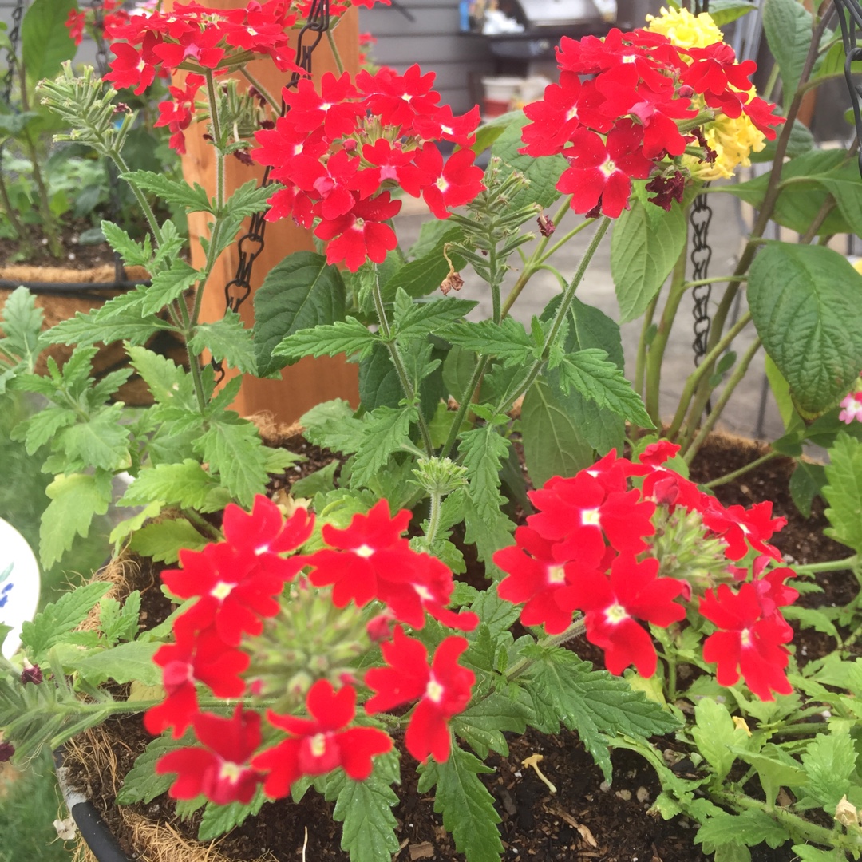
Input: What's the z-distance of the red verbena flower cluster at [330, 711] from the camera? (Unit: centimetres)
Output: Maybe 21.3 centimetres.
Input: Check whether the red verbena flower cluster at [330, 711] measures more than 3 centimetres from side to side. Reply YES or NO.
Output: YES
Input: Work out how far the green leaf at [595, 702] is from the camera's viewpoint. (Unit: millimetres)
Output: 279 millimetres.
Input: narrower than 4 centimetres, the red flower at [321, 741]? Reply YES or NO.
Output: YES
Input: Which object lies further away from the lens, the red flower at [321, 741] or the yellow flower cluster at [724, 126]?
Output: The yellow flower cluster is deeper.
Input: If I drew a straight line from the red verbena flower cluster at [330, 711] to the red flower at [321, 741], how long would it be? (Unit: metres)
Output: roughly 0.006 metres
